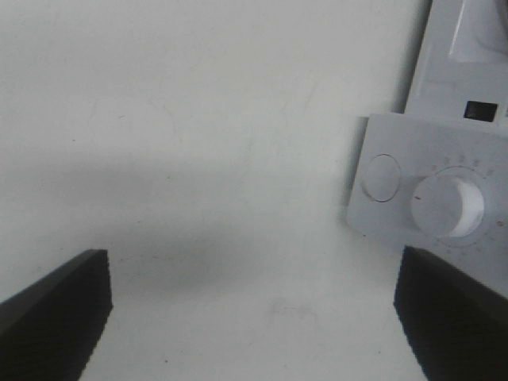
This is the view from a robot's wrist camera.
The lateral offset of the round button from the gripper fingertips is 10 centimetres right.
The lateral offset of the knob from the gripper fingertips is 11 centimetres right.
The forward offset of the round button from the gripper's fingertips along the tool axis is 17 centimetres.
